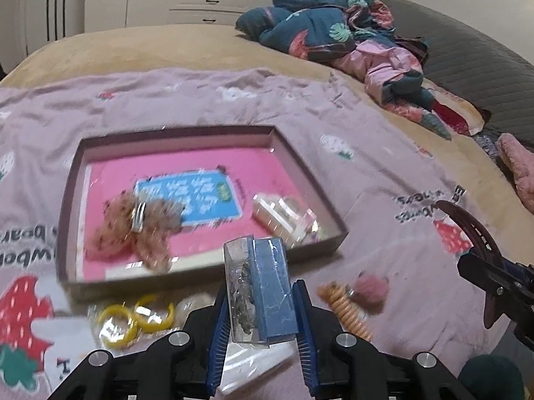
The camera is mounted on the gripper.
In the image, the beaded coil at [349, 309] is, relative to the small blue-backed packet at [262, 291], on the right.
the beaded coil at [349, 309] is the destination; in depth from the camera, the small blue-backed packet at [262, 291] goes farther
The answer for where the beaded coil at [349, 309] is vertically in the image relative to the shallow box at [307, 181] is down.
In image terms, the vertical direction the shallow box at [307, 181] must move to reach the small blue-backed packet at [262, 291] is down.
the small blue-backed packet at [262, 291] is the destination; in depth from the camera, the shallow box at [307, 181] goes closer
